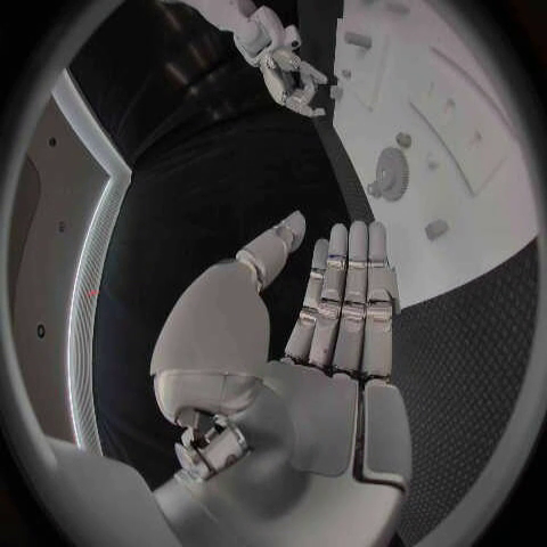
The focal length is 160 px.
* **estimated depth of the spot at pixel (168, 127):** 0.989 m
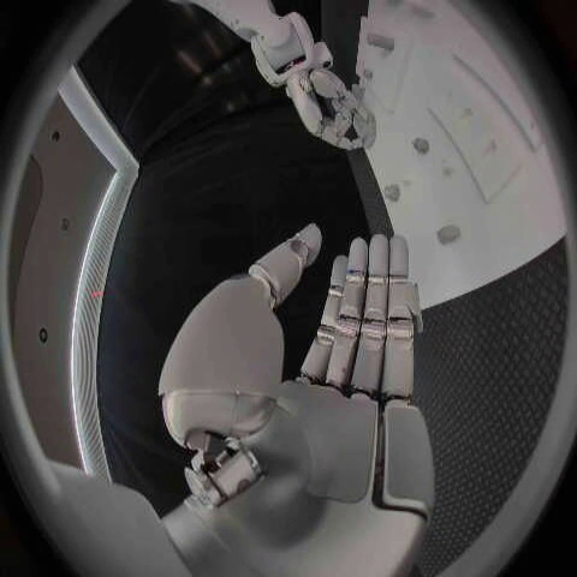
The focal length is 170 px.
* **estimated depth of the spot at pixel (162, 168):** 1.010 m
